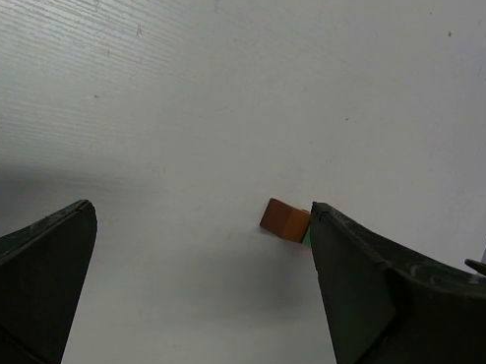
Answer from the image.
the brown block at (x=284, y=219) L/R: Right
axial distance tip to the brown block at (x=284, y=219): 10.4 cm
